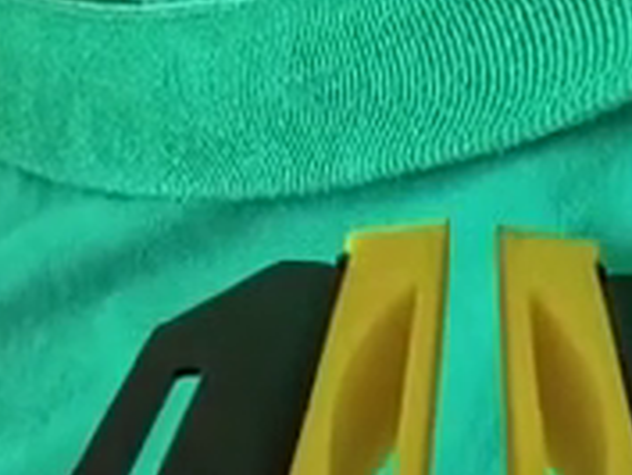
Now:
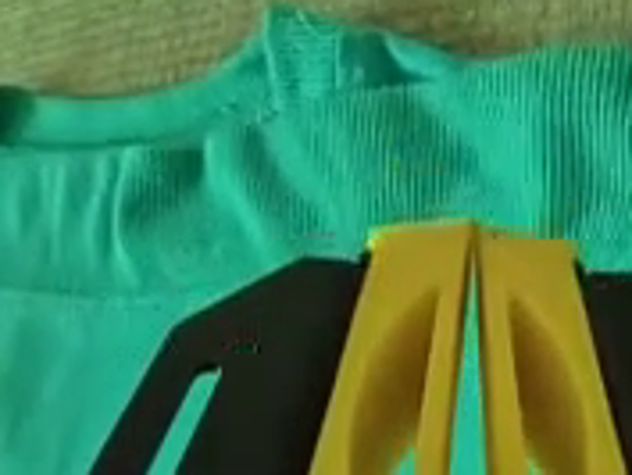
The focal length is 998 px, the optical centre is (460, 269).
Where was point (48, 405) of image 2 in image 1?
[29, 71]
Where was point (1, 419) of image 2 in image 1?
out of view
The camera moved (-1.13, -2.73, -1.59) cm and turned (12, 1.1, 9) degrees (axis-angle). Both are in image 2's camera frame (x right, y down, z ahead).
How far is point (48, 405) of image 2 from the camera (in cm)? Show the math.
Match in image 1: (29, 71)
Lens distortion: too large to triangulate
Estimated depth ≈ 37.3 cm
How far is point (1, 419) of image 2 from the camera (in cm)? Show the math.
Match in image 1: out of view, so can't triangulate
Estimated depth ≈ 38.7 cm
